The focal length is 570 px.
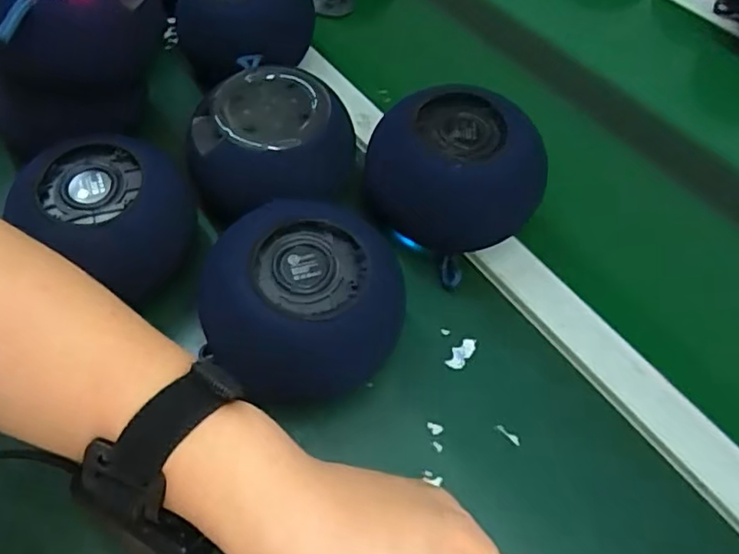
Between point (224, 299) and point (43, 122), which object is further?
point (43, 122)

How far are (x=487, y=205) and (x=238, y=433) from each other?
28.0 centimetres

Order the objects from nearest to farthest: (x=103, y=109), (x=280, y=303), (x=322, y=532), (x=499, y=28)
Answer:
(x=322, y=532) → (x=280, y=303) → (x=103, y=109) → (x=499, y=28)

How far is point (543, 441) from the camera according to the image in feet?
1.38

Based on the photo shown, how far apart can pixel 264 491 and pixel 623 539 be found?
0.27 metres

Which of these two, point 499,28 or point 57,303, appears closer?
point 57,303

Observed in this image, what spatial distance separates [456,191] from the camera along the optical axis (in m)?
0.44

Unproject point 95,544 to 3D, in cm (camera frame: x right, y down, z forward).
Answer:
(-16.6, 15.9, 34.9)

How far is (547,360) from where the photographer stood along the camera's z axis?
17.59 inches

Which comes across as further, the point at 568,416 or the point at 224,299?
the point at 568,416

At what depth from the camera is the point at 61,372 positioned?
0.22m

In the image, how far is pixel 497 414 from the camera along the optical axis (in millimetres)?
422

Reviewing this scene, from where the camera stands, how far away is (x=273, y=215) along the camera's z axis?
1.227 feet

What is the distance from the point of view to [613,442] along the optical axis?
1.390 ft

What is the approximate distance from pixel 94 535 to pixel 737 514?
0.39 metres

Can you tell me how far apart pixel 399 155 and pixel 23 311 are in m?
0.29

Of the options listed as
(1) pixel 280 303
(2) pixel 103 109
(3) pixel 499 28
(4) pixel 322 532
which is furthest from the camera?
(3) pixel 499 28

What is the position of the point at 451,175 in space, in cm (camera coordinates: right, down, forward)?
(5.9, -7.8, 43.3)

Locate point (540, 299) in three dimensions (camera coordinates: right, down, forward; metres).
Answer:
(0.127, 0.013, 0.471)

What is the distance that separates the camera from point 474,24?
0.66 m

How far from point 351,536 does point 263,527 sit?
31 mm

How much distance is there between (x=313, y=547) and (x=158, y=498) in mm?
63

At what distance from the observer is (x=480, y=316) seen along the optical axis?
0.46 m
